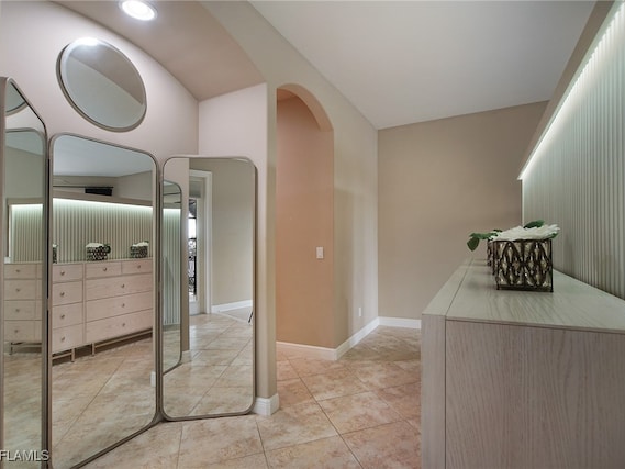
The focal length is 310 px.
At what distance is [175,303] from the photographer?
216cm

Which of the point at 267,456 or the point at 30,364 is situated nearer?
the point at 30,364

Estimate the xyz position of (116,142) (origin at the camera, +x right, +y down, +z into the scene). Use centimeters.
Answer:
(-115, -54, 190)

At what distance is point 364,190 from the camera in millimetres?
3983

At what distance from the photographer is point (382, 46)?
2.48 meters

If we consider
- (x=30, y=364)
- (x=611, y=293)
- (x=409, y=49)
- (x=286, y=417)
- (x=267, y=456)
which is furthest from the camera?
(x=409, y=49)

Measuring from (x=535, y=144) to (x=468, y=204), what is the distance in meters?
1.99

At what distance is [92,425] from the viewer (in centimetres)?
175

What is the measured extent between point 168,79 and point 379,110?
242 centimetres

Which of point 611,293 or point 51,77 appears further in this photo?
point 51,77

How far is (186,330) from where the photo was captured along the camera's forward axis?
7.24 ft

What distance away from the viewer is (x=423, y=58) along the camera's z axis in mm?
2644

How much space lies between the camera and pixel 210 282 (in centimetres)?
234

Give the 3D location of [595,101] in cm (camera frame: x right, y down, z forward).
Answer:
(107, -50, 114)

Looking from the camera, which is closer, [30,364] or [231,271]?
[30,364]

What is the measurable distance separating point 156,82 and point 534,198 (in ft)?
9.65

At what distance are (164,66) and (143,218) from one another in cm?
107

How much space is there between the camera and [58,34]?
5.42ft

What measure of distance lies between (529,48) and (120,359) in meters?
3.70

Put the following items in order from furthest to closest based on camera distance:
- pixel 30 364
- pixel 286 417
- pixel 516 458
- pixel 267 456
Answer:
pixel 286 417, pixel 267 456, pixel 30 364, pixel 516 458

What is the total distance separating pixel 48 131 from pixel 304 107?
7.61 feet

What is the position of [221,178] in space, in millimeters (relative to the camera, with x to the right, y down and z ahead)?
(-643, -398, 2260)

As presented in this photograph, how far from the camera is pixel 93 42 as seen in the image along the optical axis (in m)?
1.80
